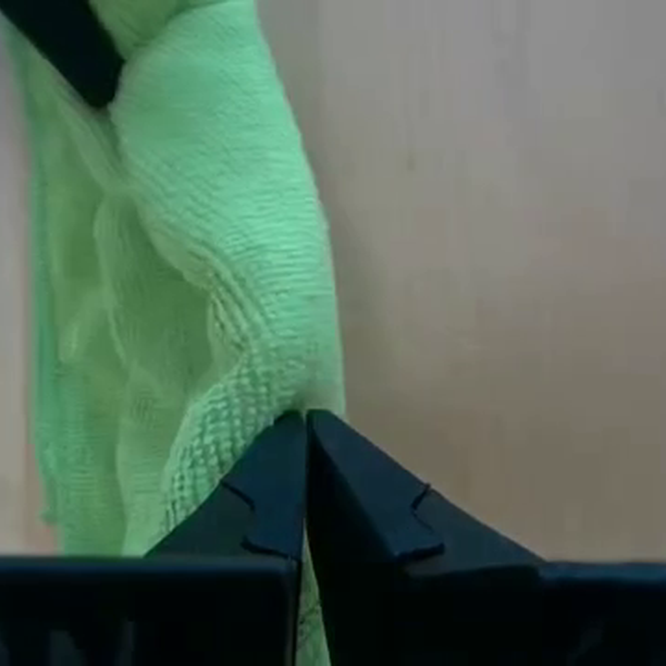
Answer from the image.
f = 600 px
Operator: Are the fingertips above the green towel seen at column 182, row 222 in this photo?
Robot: no
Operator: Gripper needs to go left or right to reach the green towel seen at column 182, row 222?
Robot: left
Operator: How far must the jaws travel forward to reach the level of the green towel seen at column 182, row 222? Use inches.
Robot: 1.3
